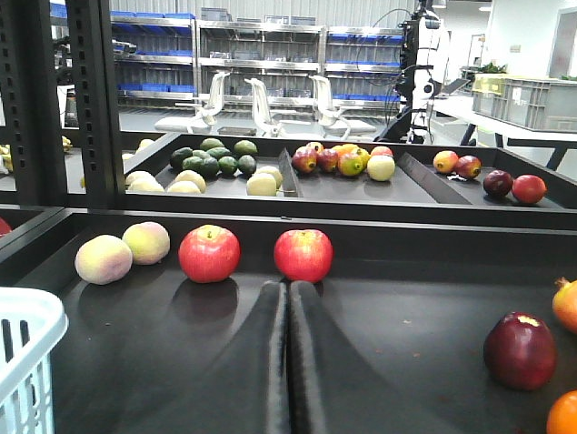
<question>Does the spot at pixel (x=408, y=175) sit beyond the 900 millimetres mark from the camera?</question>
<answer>yes</answer>
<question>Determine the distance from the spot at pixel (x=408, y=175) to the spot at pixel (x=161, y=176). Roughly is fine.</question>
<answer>Close to 785 millimetres.</answer>
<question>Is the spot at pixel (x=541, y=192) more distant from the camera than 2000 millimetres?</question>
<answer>no</answer>
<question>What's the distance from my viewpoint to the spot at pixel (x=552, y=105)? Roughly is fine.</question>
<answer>I'd say 1994 millimetres.</answer>
